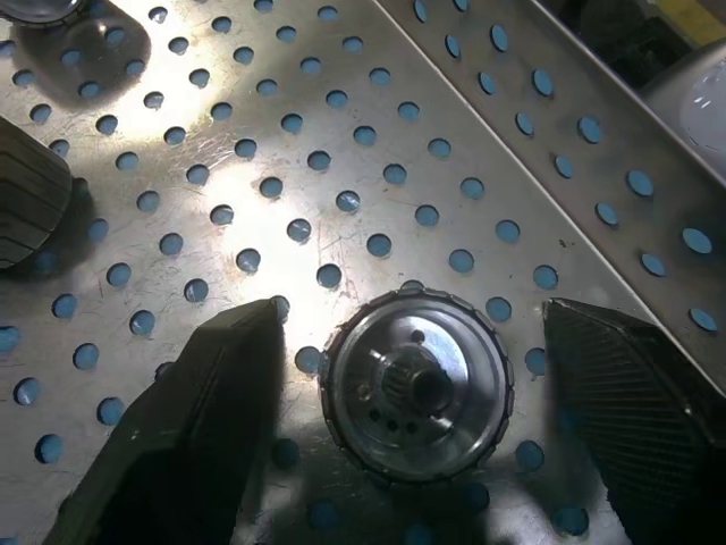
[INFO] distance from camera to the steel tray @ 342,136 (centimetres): 12.6
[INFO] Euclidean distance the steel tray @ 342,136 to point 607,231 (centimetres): 7.6
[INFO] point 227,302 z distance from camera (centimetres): 11.0
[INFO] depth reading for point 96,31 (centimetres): 14.0
